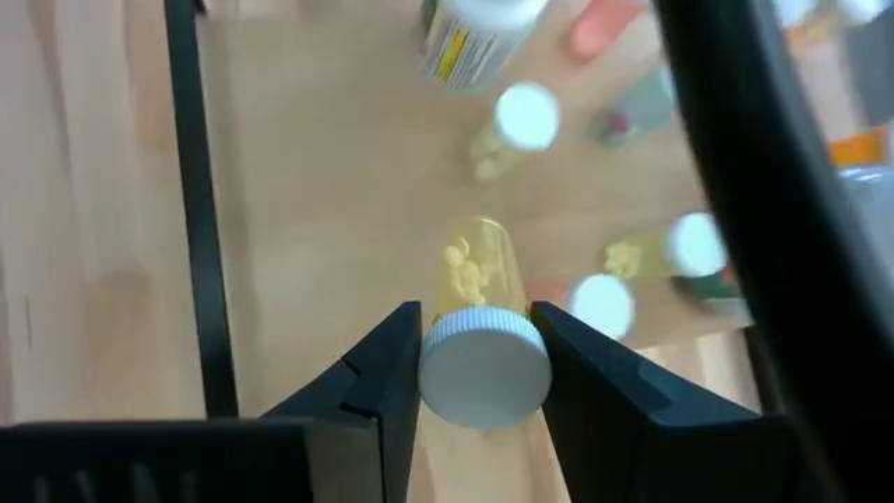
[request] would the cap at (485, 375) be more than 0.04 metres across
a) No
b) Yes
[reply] a
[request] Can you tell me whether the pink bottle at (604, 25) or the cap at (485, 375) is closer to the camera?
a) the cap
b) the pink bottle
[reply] a
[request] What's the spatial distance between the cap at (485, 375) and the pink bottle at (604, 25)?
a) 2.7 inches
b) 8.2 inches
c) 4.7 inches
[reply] b
